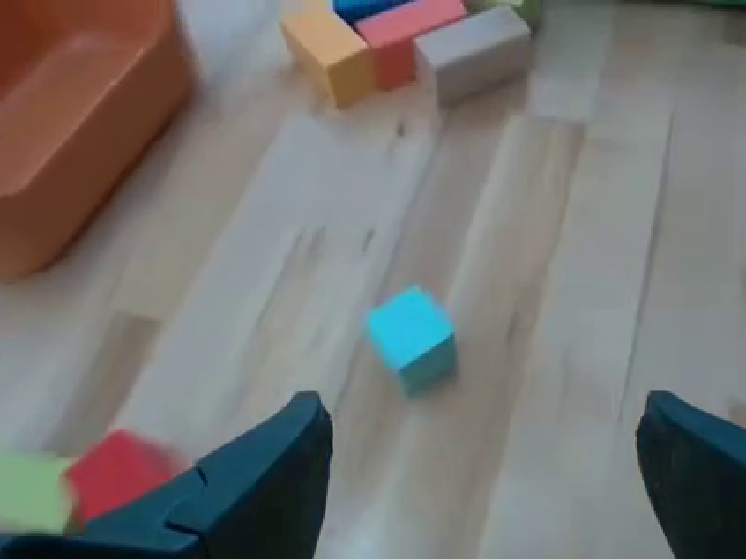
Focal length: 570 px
- 0.6in: is the cube at pixel (413,339) wider than that? Answer in JSON.
- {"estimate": true}
- For this image, determine the depth of the cube at pixel (413,339). Report lengths in inches. Round it. Answer in JSON.
- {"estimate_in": 9}
